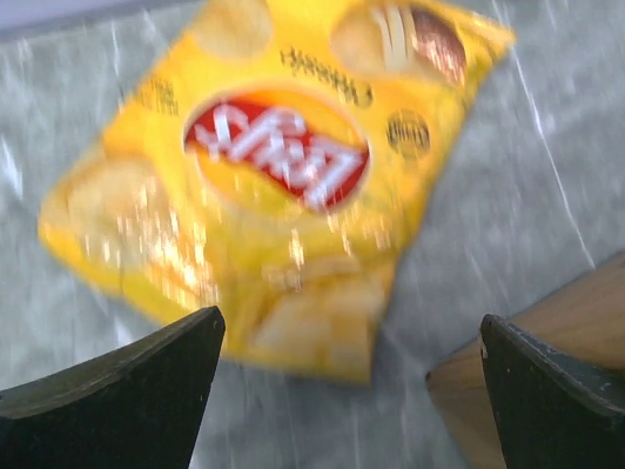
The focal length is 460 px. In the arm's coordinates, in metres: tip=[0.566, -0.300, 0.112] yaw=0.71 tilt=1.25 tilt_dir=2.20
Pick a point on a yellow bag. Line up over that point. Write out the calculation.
Yellow bag: pixel (276, 185)
Spot straight below the gripper: (330, 350)
Error right in the image: about -0.028 m
Error up in the image: about 0.078 m
Image right, in the arm's axes = (cos(yaw), sin(yaw)) = (cos(0.71), sin(0.71)) = (0.758, 0.652)
Image up, in the arm's axes = (-sin(yaw), cos(yaw)) = (-0.652, 0.758)
Move = error right * image right + error up * image up = -0.028 * (0.758, 0.652) + 0.078 * (-0.652, 0.758) = (-0.072, 0.041) m
Goal = tip + move = (0.566, -0.300) + (-0.072, 0.041) = (0.494, -0.259) m
Distance to move = sqrt((-0.072)^2 + 0.041^2) = 0.083 m
Lined up to begin with (within 0.02 m)? 0.083 >= 0.02, so no
